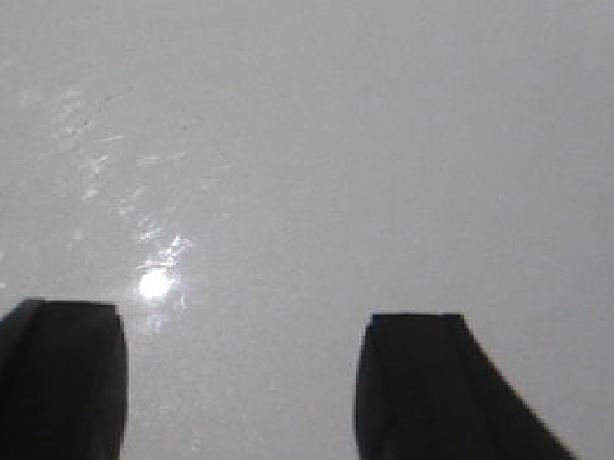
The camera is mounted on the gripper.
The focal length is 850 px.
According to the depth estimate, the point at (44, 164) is 14.8 inches from the camera.
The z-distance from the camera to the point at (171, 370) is 12.8 inches.
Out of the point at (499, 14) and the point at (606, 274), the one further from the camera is the point at (499, 14).
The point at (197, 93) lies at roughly 16.0 inches from the camera.
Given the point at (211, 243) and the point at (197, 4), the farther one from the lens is the point at (197, 4).
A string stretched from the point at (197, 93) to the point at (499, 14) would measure 6.4 inches.
